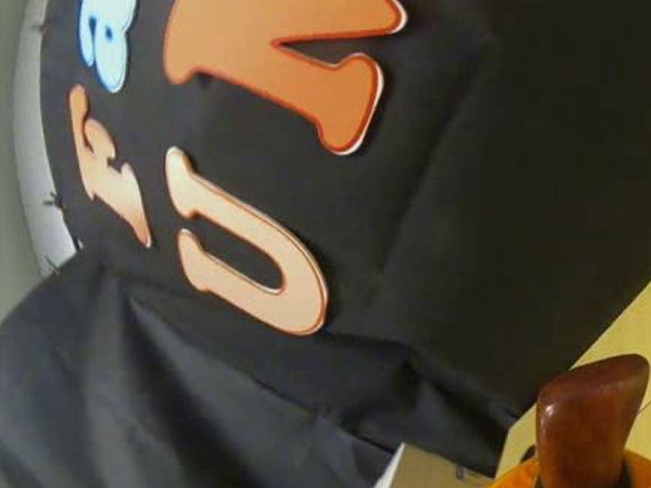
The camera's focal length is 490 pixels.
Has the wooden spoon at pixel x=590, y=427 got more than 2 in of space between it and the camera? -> yes
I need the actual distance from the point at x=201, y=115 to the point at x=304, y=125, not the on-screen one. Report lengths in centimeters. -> 17.5 cm
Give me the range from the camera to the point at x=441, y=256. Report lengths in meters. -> 0.557 m
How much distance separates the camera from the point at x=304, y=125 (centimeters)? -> 53.7 cm
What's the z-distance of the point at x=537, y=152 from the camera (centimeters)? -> 42.5 cm
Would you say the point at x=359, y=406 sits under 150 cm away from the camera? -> yes
